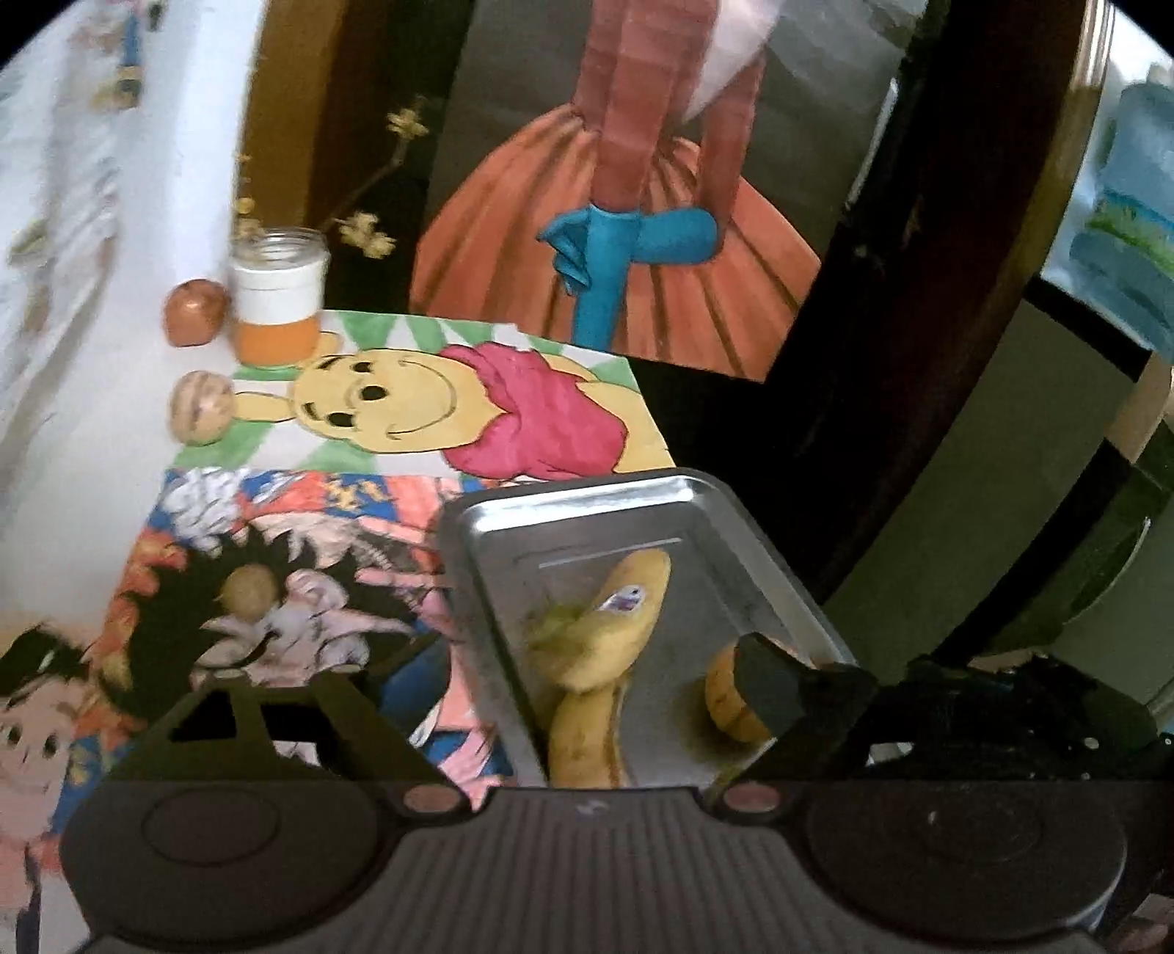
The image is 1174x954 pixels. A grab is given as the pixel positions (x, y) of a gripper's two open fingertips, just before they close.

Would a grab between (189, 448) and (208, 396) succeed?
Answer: Yes

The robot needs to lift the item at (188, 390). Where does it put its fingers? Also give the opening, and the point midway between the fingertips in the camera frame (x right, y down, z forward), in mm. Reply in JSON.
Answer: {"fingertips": [[162, 426], [244, 408]], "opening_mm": 63, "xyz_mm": [-267, -64, 301]}

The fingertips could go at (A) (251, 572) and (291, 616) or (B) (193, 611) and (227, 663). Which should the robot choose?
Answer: A

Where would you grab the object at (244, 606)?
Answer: [[224, 572], [287, 643]]

